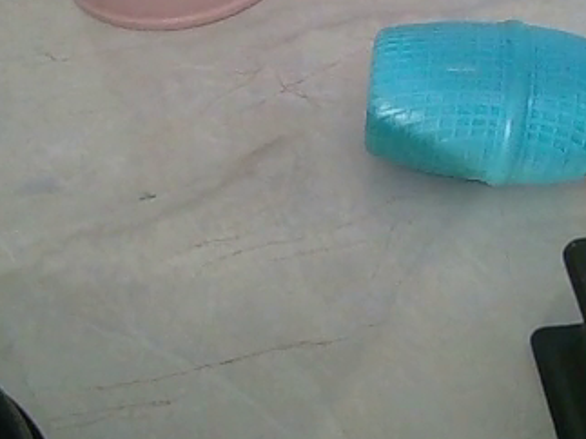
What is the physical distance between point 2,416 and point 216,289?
7.5 centimetres

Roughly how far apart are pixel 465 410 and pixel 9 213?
0.458ft

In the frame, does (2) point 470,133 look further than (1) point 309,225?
No

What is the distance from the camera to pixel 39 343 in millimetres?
189

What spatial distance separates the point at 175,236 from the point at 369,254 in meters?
0.055

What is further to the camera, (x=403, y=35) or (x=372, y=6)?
(x=372, y=6)

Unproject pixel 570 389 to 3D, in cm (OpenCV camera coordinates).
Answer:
(6.3, 3.8, 16.1)

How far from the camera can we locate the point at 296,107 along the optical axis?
0.231 m

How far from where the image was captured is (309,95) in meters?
0.233

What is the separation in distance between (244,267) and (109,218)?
0.145 feet

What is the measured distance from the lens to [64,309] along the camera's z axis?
194 mm

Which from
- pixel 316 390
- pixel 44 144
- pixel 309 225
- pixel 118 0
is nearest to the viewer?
pixel 316 390

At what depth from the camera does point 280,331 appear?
0.607 feet

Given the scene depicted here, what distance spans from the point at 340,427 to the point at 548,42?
4.30 inches

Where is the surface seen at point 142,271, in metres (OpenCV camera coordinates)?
(-0.041, 0.014, 0.199)

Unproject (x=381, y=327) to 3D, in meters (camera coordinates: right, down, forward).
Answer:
(0.023, 0.027, 0.183)

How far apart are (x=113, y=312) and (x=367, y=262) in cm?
6.8

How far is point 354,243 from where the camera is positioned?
198mm

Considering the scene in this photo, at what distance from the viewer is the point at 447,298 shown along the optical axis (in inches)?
7.31

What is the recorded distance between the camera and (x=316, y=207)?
0.677ft

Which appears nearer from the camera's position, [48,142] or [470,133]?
[470,133]

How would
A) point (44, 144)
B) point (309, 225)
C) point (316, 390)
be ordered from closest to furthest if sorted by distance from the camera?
point (316, 390), point (309, 225), point (44, 144)

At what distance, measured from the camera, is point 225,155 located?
0.726ft
